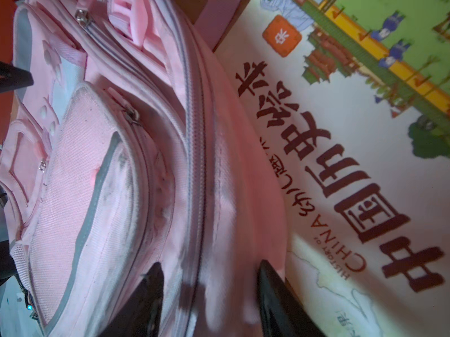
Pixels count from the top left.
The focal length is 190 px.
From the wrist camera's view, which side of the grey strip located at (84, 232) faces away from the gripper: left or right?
Left.
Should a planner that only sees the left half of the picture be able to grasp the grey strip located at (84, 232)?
Yes.
